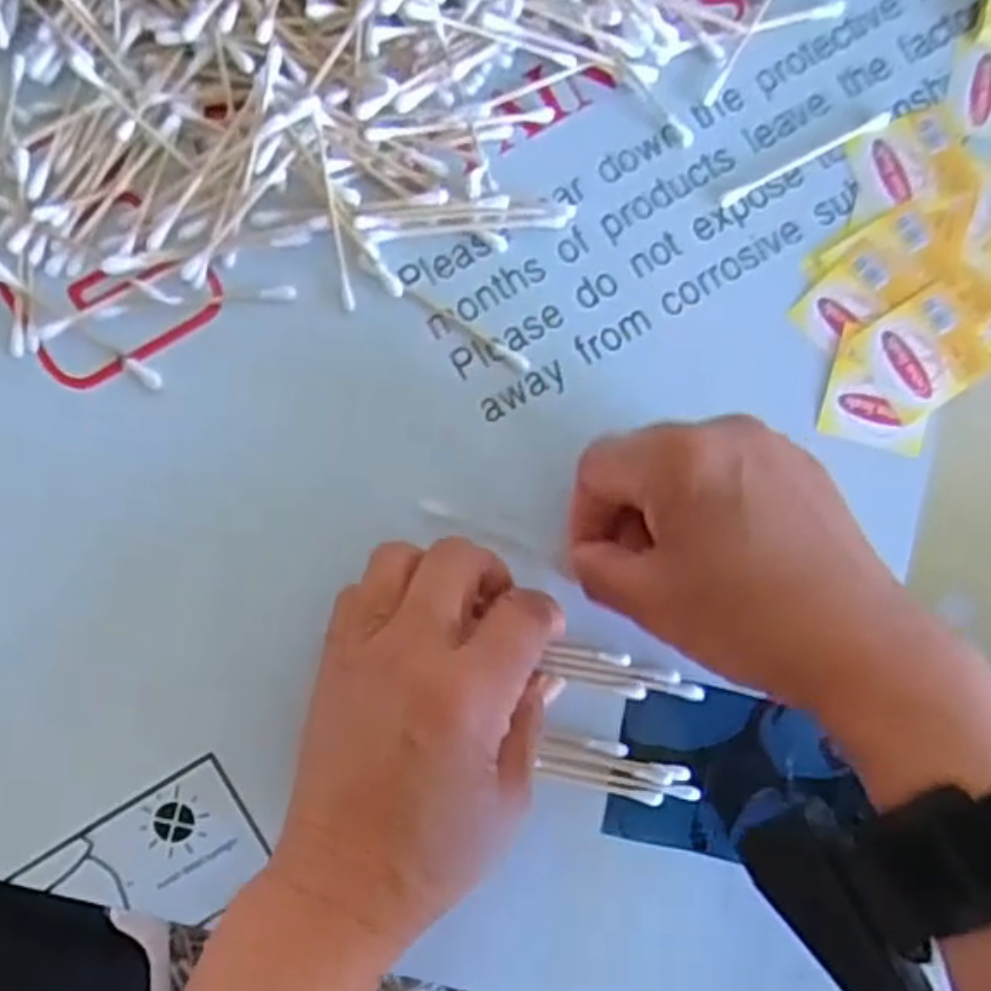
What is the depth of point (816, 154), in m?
0.377
